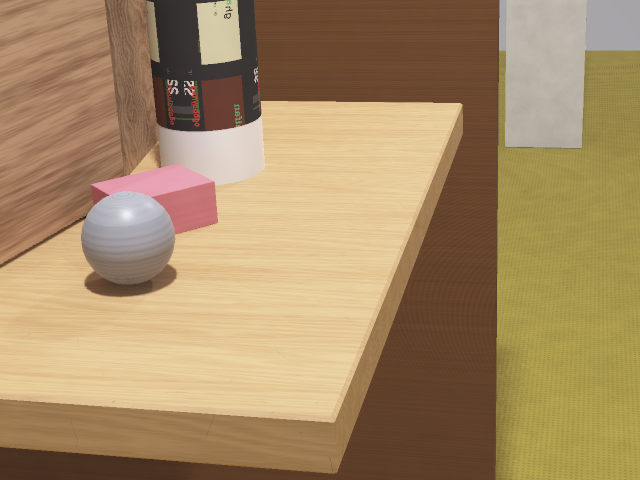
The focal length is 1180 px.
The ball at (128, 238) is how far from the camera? Around 64.9 cm.
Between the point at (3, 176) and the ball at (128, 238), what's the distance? Best guess: 10.7 cm.
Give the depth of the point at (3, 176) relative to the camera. The camera is 70.5 cm from the point at (3, 176).
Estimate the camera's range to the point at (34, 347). 60.9 cm.
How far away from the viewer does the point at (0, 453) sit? Approximately 158.9 cm.
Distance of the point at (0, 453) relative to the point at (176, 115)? I get 91.0 cm.
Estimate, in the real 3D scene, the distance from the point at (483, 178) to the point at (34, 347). Close to 77.5 cm.
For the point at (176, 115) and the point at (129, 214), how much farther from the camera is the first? Just about 17.4 cm.
